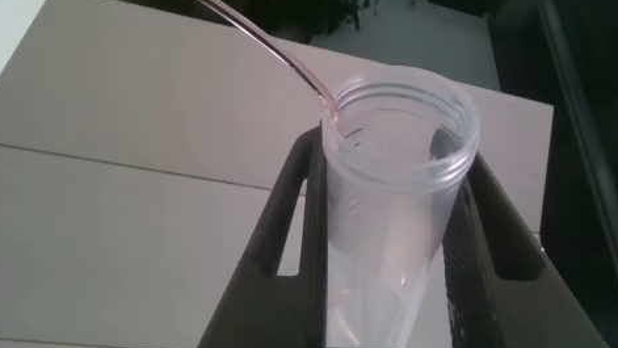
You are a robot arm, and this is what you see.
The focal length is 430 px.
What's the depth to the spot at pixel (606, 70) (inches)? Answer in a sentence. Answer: The spot at pixel (606, 70) has a depth from the camera of 127.2 inches.
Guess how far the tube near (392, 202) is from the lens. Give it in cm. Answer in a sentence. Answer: The camera sees the tube near (392, 202) at a depth of 9.8 centimeters.
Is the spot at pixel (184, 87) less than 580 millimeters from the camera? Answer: No.
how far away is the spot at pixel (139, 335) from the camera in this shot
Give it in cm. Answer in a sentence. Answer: The depth of the spot at pixel (139, 335) is 88.4 centimeters.
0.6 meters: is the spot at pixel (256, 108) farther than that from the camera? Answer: Yes.
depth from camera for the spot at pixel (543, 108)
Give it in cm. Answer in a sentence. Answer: The distance between the lens and the spot at pixel (543, 108) is 123.0 centimeters.
